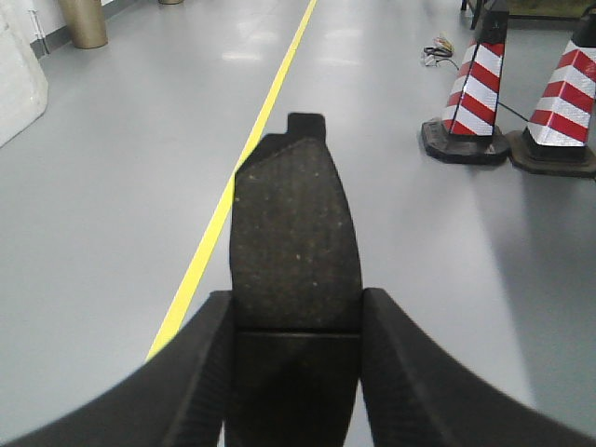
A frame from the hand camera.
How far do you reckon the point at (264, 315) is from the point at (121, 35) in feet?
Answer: 12.8 ft
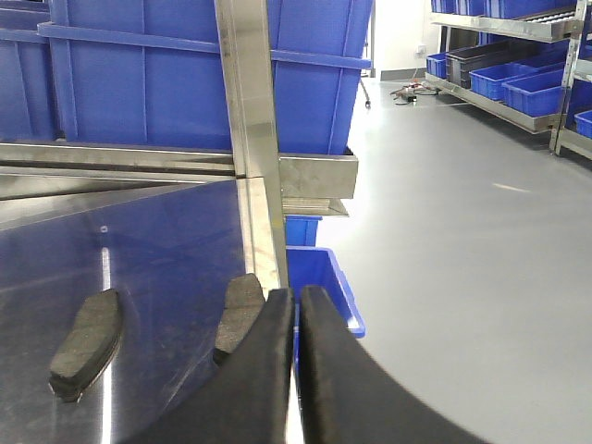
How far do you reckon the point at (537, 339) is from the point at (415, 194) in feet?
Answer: 3.7 ft
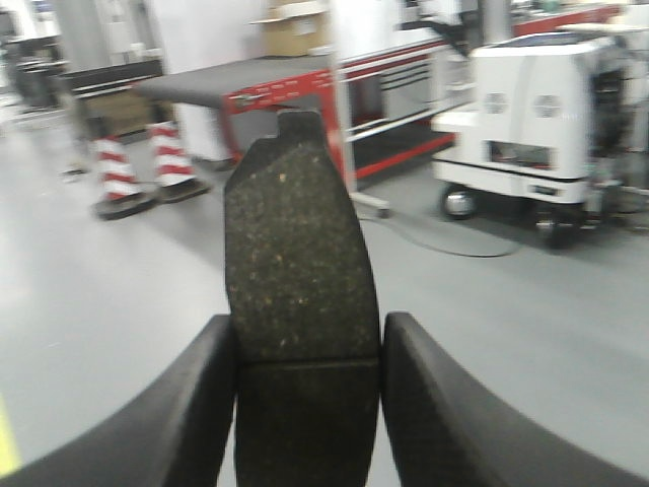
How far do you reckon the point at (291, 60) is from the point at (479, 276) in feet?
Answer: 6.0 ft
